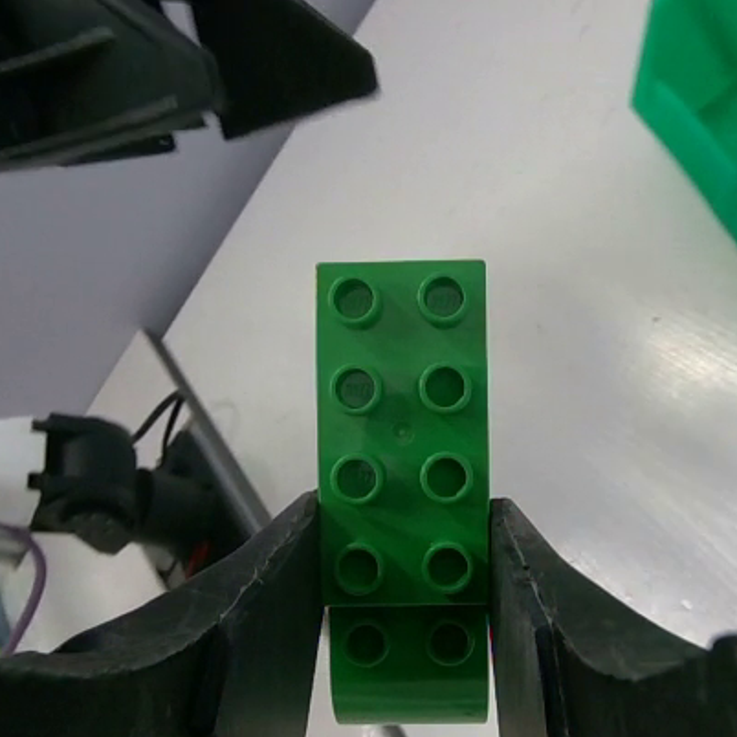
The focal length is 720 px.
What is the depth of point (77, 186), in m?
0.708
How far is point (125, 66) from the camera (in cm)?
17.6
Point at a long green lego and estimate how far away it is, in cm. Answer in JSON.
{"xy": [402, 323], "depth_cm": 12.5}
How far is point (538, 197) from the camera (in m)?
0.485
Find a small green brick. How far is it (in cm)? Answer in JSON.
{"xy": [406, 662], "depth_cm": 12.7}
